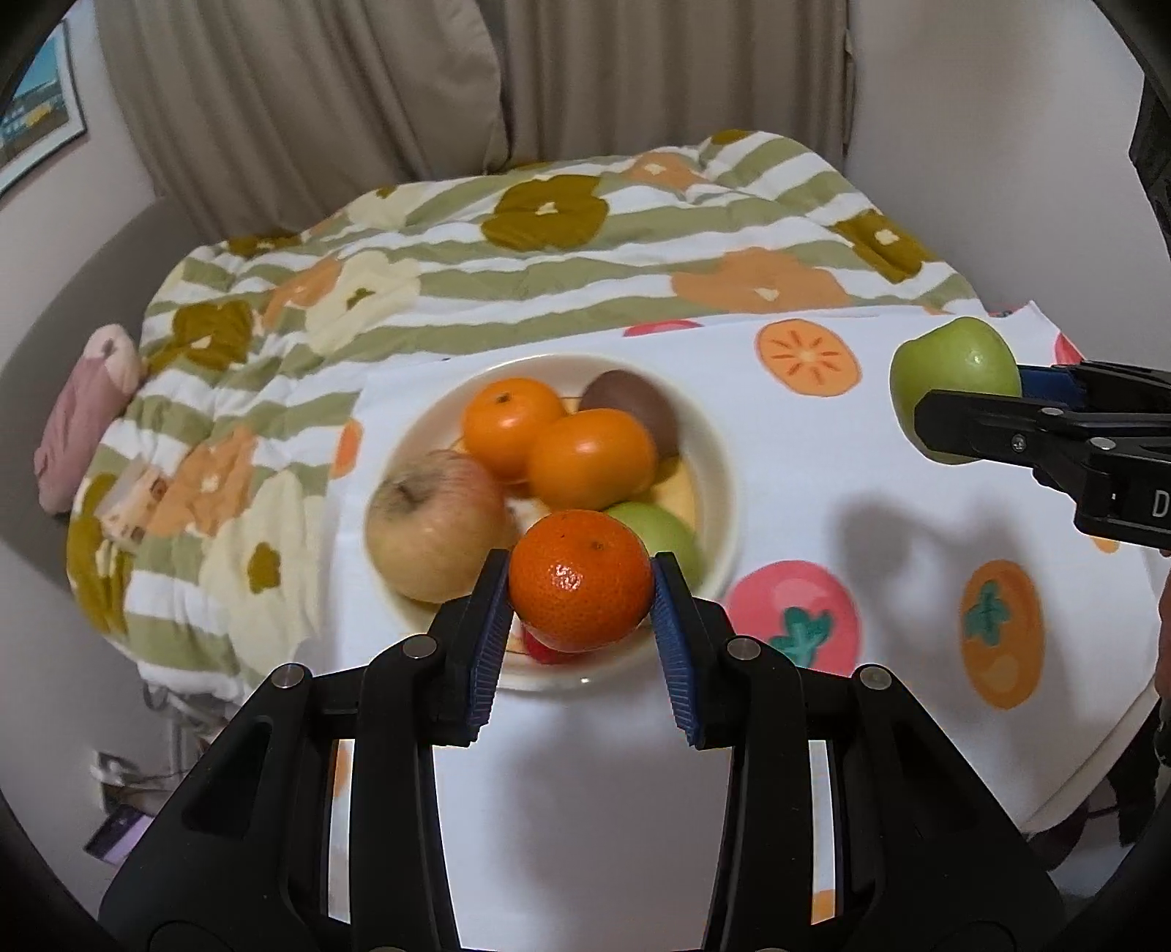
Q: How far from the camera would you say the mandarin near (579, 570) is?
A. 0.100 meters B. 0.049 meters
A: A
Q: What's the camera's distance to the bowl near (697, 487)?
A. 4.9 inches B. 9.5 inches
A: B
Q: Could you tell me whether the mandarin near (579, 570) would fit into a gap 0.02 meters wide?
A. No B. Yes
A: A
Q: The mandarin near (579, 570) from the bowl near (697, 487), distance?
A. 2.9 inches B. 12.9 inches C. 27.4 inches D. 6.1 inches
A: D
